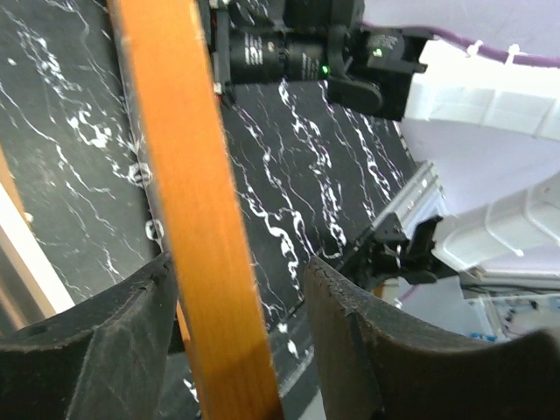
The depth of pixel (x=104, y=384) is 3 in.
The camera depth at pixel (x=523, y=31) is 24 in.
Along the camera's viewing axis, pixel (x=70, y=234) is 14 in out.
The distance from the camera to pixel (x=334, y=352) comes out to 4 in.
